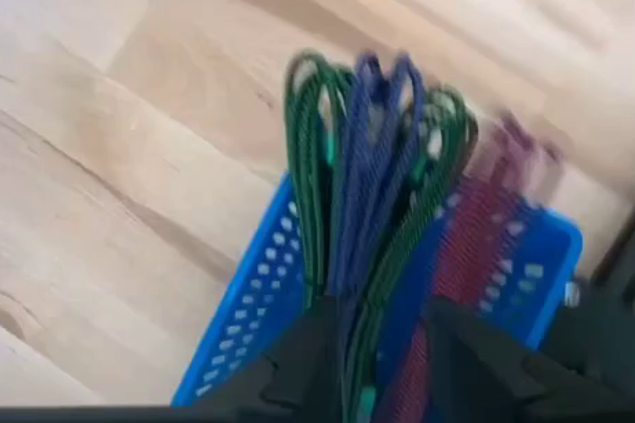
Fingertips to the blue basket @ (250, 303): how far? Roughly is fine.

9 cm

